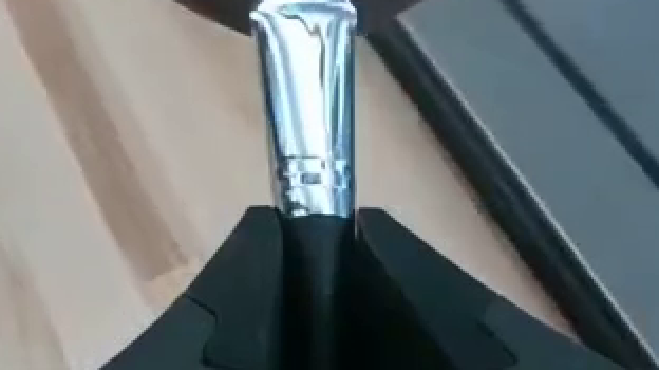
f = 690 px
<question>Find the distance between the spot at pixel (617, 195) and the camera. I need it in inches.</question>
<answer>Approx. 75.1 inches</answer>
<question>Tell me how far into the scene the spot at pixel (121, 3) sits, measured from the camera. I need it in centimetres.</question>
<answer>Approx. 41.9 centimetres</answer>
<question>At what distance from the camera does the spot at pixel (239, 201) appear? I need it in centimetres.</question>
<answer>Approx. 38.8 centimetres</answer>
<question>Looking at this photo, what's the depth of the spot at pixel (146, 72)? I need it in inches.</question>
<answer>Approx. 15.8 inches</answer>
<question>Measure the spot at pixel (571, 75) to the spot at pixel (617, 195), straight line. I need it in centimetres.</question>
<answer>Approx. 38.9 centimetres</answer>
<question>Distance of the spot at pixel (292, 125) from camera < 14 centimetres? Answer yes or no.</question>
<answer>Yes</answer>
